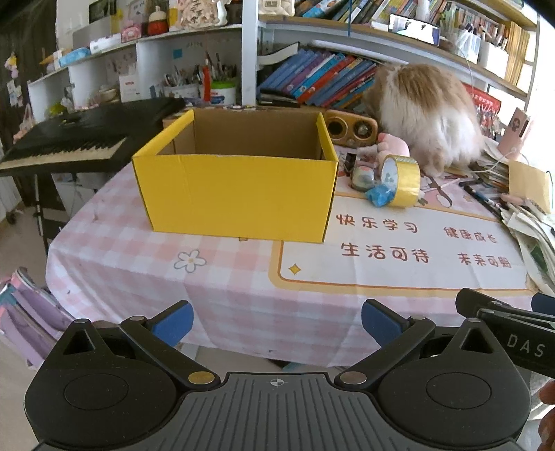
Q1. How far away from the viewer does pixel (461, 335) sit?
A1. About 7.0 cm

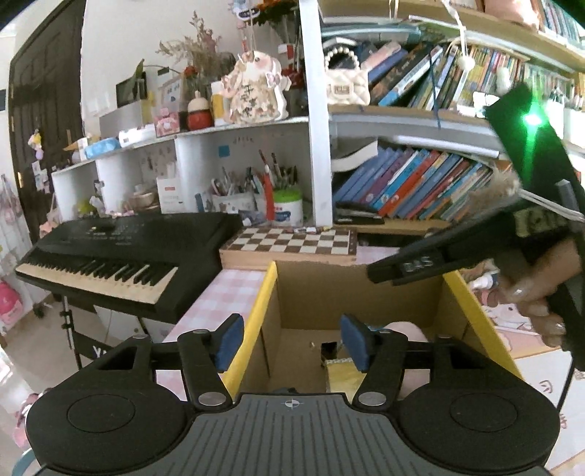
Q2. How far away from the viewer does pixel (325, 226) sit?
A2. About 64.0 cm

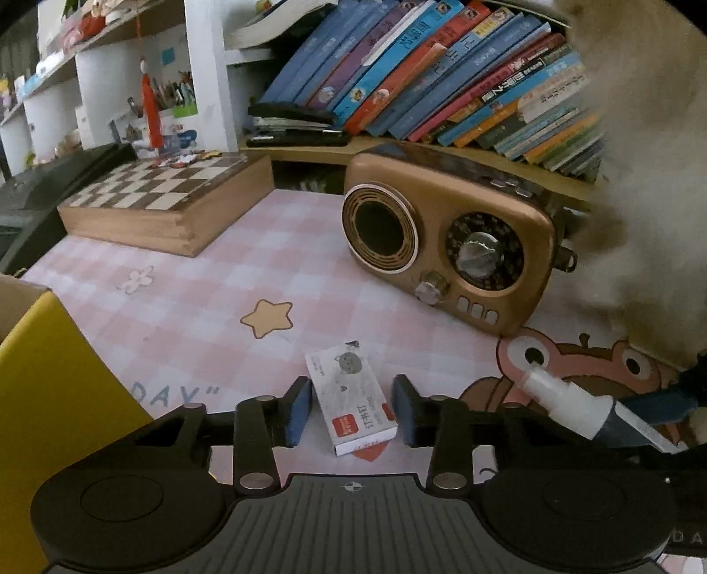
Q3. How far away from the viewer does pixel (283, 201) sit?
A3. About 32.7 cm

